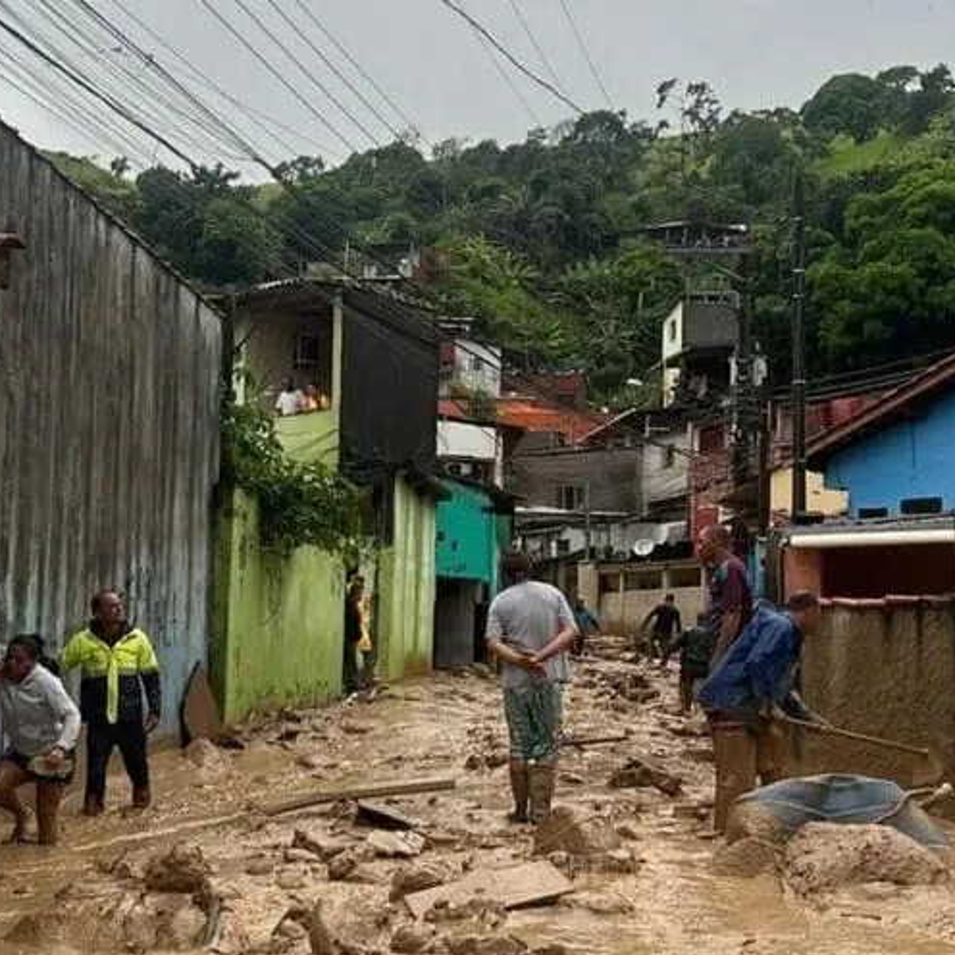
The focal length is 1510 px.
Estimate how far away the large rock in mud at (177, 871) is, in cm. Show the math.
Endpoints: (143, 873), (211, 873)
Real size ≈ 31.9 cm
Size in the image = 211 - 143 = 68 px
Distance from the camera = focal length × real size / size in the image = 1510 × 31.9 / 68 = 708.4 cm
